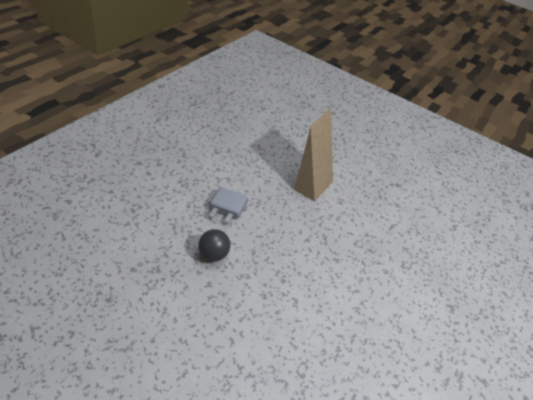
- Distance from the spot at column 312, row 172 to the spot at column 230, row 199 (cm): 12.1
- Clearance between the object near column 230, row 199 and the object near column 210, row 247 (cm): 3.1
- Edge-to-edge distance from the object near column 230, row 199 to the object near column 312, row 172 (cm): 7.9
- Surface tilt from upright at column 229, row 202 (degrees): 90
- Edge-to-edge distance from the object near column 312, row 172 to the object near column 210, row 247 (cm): 15.1
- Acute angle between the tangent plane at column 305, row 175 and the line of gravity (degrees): 0
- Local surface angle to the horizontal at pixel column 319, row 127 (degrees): 73
